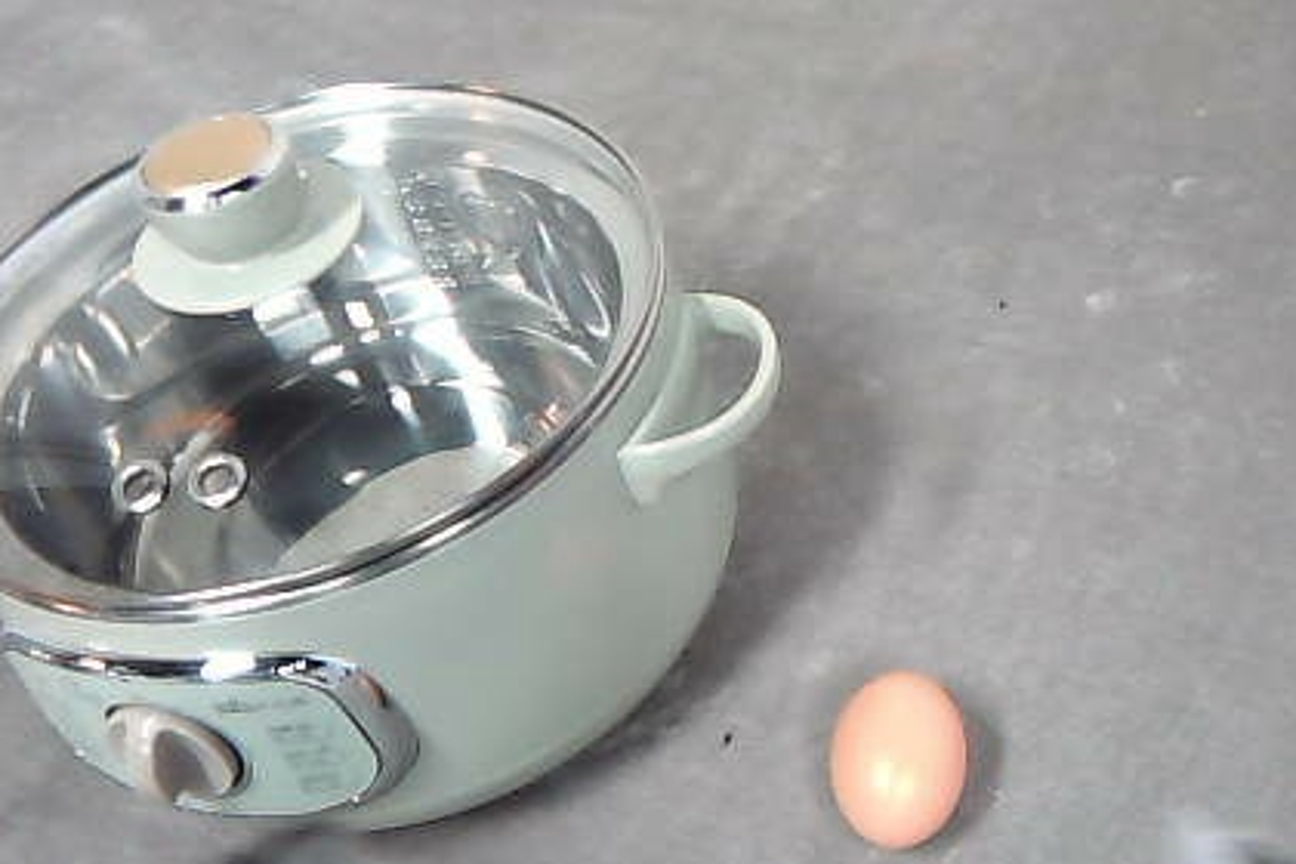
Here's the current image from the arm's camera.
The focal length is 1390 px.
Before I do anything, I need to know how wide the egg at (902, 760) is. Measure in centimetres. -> 4.4 centimeters
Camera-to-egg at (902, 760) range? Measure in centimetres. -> 42.0 centimeters
